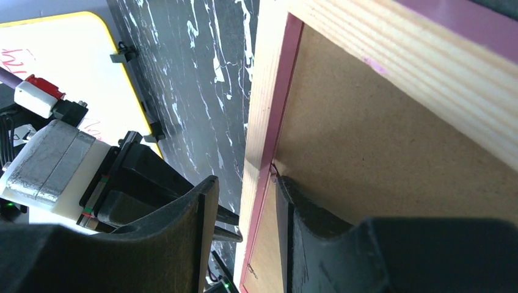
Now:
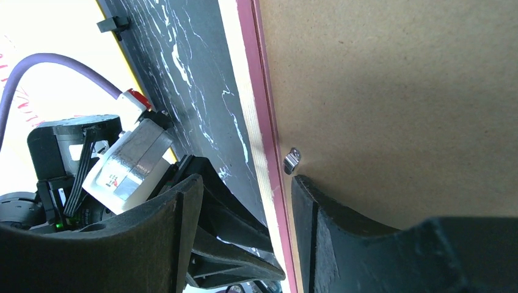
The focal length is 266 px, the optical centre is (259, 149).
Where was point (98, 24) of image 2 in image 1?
[110, 55]
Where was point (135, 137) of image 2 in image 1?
moved
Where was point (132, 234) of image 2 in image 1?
on the gripper
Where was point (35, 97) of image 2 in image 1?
hidden
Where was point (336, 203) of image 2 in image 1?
on the gripper
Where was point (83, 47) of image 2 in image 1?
[95, 69]
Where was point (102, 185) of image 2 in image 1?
moved
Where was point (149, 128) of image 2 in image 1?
moved
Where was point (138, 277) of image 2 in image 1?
on the gripper
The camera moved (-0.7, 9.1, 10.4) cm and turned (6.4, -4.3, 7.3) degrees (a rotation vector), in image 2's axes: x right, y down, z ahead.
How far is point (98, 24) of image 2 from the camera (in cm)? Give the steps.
In image 1: (110, 55)
Lens distortion: small
With the camera's turn undone = (110, 55) rotated by (-6.4, 4.3, -7.3) degrees = (131, 107)
Parallax in y = 107 - 24 = 83 px
Pixels from centre = 107 - 149 = -42 px
Depth = (focal length · move down - pixels from centre · move ahead) / parallax = (266 · 9.1 - (-42) · 10.4) / 83 = (2420.6 - (-436.8)) / 83 = 2857.4 / 83 = 34.4 cm
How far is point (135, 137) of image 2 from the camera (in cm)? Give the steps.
In image 1: it moved, so can't triangulate
Depth ≈ 15.9 cm
